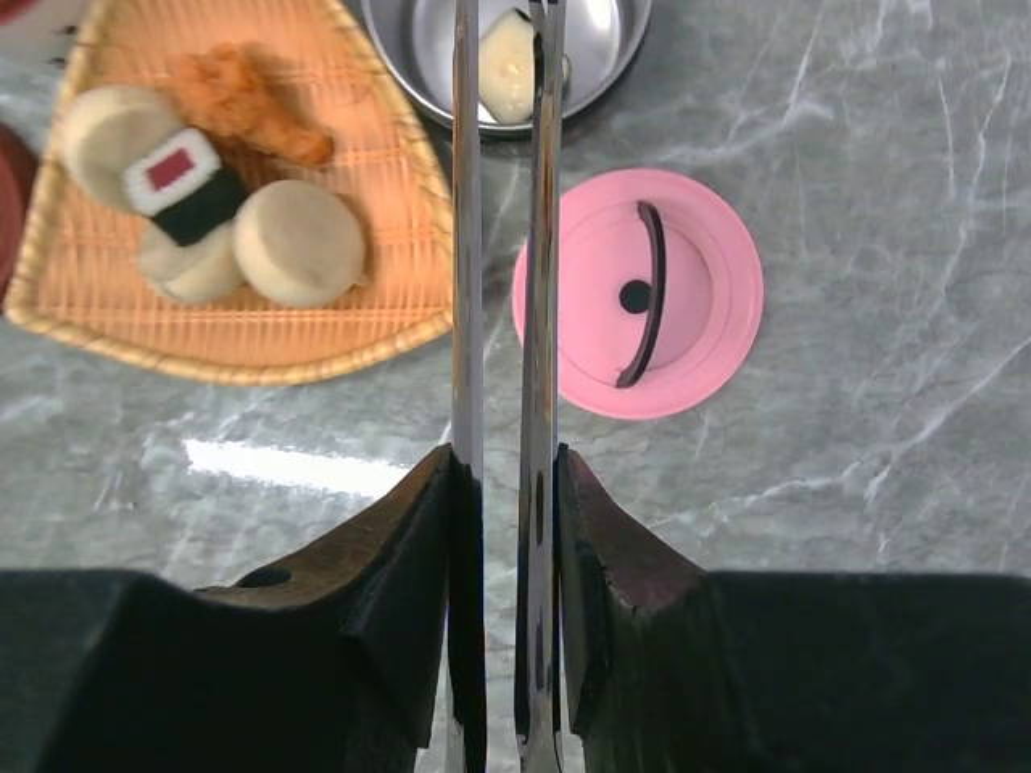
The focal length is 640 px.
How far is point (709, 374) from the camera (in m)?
0.312
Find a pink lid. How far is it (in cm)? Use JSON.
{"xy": [703, 313], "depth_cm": 30.9}
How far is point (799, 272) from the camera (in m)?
0.321
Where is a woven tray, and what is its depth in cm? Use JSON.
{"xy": [81, 293], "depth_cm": 31.7}
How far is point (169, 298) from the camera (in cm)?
29.9
